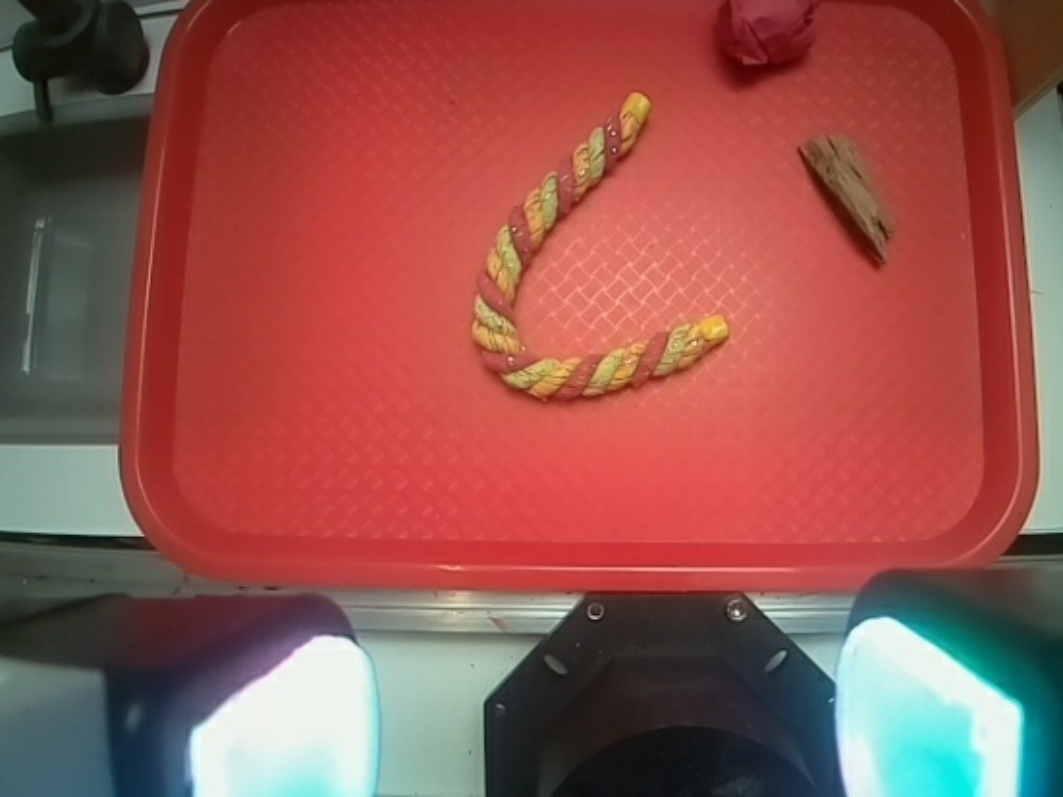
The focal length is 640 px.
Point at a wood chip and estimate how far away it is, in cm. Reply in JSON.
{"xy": [834, 157], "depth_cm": 29.0}
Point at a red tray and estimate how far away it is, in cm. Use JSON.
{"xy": [361, 107], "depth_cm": 30.8}
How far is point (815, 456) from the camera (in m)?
0.29
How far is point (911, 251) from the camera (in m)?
0.30
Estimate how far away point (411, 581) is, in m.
0.28
